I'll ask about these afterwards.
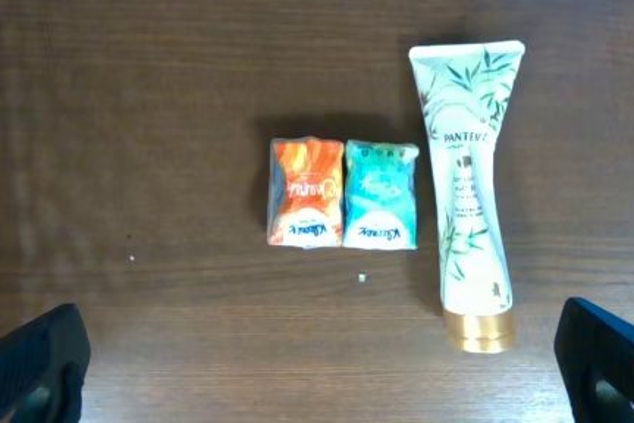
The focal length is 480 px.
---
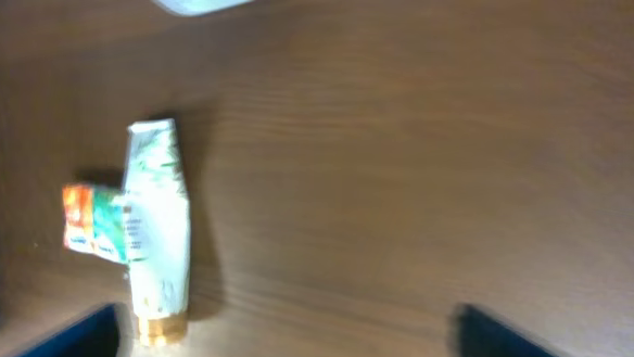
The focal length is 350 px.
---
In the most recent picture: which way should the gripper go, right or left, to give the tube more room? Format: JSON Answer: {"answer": "right"}
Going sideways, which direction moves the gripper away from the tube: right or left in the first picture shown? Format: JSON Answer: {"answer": "left"}
